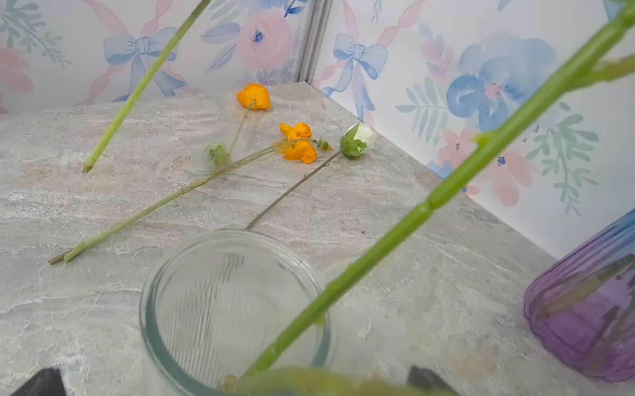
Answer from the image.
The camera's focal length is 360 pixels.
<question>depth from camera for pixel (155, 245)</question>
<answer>approx. 37.4 cm</answer>
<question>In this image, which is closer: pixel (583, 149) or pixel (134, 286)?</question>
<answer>pixel (134, 286)</answer>
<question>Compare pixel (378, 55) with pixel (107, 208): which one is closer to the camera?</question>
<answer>pixel (107, 208)</answer>
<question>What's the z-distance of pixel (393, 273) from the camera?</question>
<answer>approx. 45.5 cm</answer>
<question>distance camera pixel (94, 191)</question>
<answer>approx. 40.5 cm</answer>
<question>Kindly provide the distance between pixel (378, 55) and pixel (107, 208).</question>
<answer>approx. 57.1 cm</answer>
